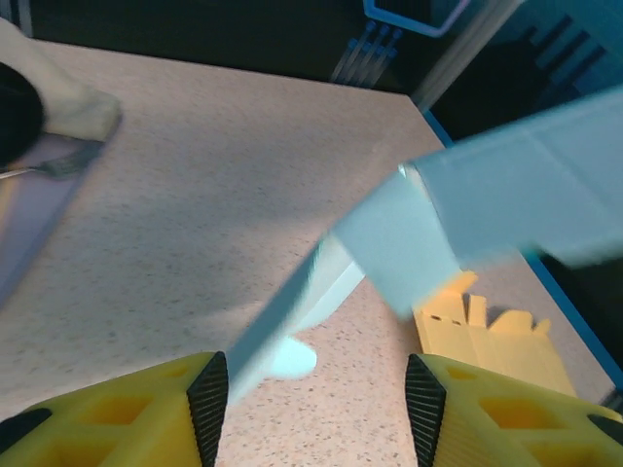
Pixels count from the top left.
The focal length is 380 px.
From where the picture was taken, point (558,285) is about seventy-four centimetres away.
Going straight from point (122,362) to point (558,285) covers seventy-seven centimetres.
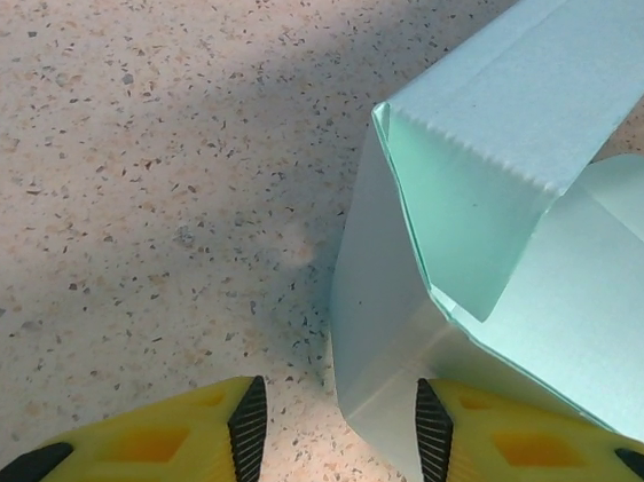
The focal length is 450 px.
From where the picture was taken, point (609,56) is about ten centimetres away.
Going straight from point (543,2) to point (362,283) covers nine centimetres.
